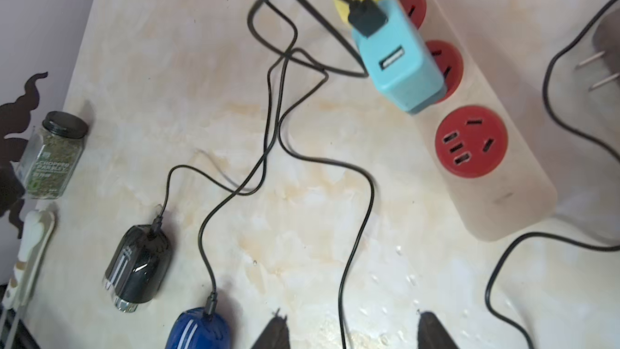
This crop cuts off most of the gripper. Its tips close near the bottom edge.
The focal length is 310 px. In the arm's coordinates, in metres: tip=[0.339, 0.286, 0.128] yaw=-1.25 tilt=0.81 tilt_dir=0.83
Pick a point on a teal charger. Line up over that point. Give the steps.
Teal charger: pixel (405, 73)
Where the gripper would land: (438, 283)
Offset right in the picture ≈ 0.009 m (measured in the arm's xy plane; from this camera angle, the point appears left of the landing spot)
Offset up in the picture ≈ 0.093 m
Picture right, in the arm's axes = (cos(yaw), sin(yaw)) = (cos(-1.25), sin(-1.25)) = (0.315, -0.949)
Picture up, in the arm's axes = (-sin(yaw), cos(yaw)) = (0.949, 0.315)
Move = offset right * picture right + offset up * picture up = 0.009 * (0.315, -0.949) + 0.093 * (0.949, 0.315) = (0.091, 0.021) m
New position = tip + move = (0.339, 0.286) + (0.091, 0.021) = (0.430, 0.307) m
Length of the move = sqrt(0.091^2 + 0.021^2) = 0.093 m
Lined up to begin with (within 0.02 m)? 0.093 >= 0.02, so no
